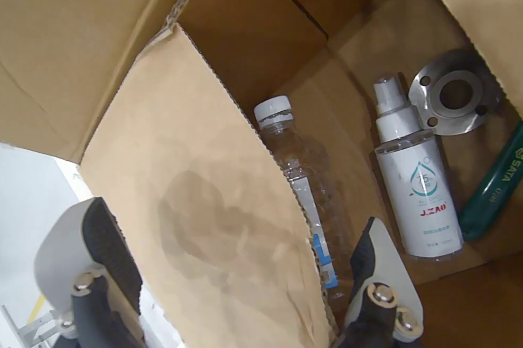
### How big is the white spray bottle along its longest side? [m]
Approximately 0.137 m.

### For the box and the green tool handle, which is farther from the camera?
The green tool handle.

